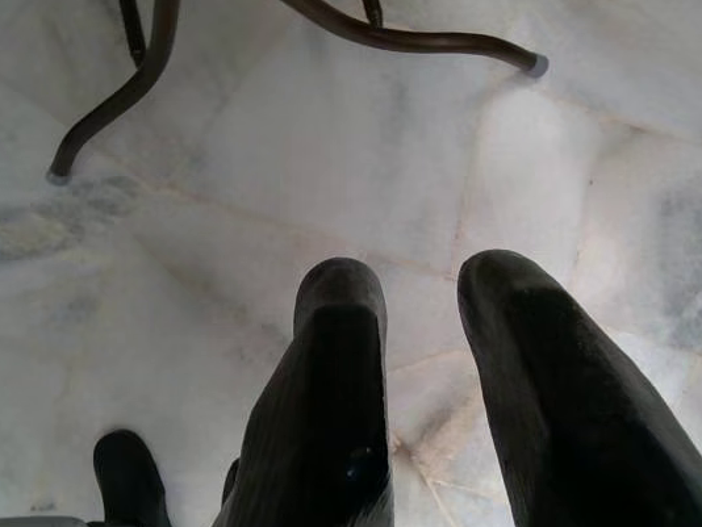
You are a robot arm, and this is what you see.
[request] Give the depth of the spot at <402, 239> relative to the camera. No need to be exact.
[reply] approximately 26in
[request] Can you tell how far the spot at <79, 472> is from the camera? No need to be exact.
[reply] approximately 26in
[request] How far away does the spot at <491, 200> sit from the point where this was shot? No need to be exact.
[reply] approximately 26in
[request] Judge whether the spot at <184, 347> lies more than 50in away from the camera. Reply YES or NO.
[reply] NO
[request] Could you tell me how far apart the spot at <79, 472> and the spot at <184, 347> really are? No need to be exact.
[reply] approximately 8in
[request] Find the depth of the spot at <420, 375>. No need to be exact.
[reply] approximately 25in
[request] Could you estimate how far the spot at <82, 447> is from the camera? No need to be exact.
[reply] approximately 26in
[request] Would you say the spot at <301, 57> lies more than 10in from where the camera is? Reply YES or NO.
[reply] YES
